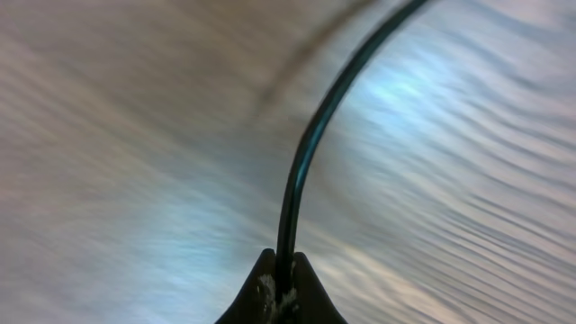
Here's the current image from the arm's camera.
Please tell me whether the spot at pixel (465, 293) or the spot at pixel (178, 139) is farther from the camera. spot at pixel (465, 293)
For this image, determine the depth of the spot at pixel (64, 245). I need it in centimeters. 14.5
Tell me by how much the spot at pixel (491, 257) is farther from the camera than the spot at pixel (102, 30). I need it in centimeters. 2.6
What is the distance between the camera and the spot at pixel (517, 226) (centimeters)? 13.3
How far into the scene is the spot at pixel (391, 272), counting from the camera (centimeters)? 14.3
